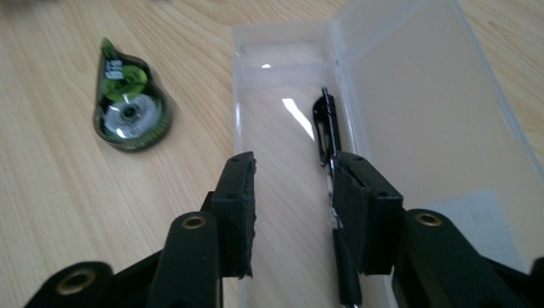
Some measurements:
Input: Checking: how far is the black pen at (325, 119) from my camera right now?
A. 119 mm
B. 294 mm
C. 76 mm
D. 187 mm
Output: D
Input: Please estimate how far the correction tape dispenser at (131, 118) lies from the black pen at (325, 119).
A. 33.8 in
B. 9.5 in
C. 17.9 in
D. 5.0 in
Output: D
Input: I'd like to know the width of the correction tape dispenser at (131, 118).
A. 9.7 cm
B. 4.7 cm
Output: B
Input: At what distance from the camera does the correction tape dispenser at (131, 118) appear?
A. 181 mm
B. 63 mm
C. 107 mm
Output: A
